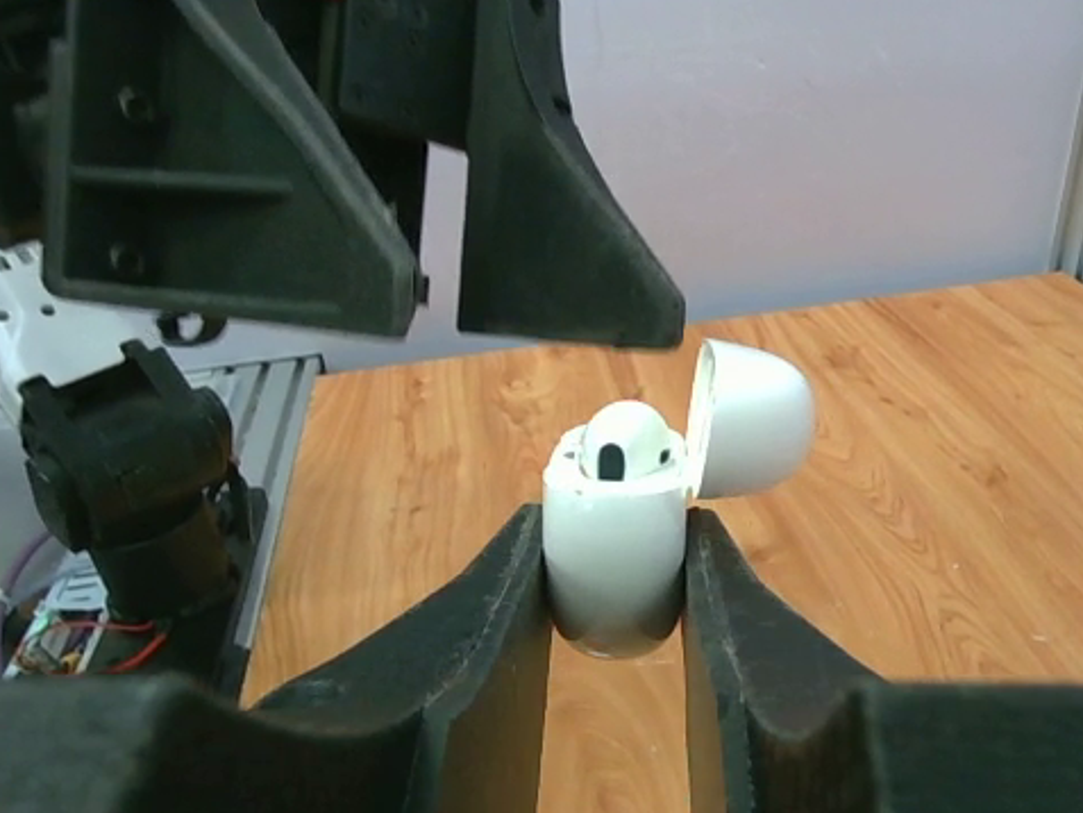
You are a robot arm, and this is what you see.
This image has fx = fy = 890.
**Question:** What would you say the width of the earbud at x=627, y=437 is?
**Answer:** Approx. 0.012 metres.

